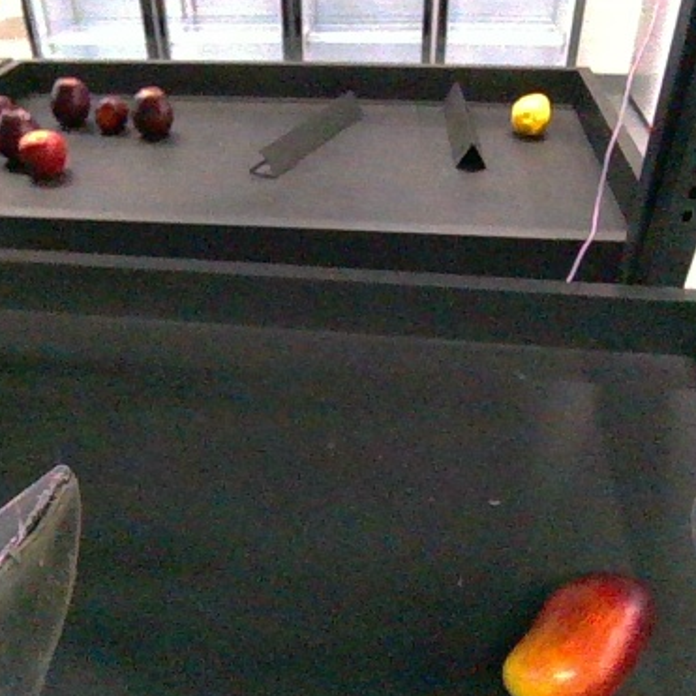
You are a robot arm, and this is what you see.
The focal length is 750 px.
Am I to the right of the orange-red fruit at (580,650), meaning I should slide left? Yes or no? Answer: no
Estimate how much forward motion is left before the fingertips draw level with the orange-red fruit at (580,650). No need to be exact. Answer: 0.22 meters
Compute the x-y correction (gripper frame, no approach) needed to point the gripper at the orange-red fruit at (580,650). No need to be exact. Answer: right by 0.15 meters, then down by 0.32 meters
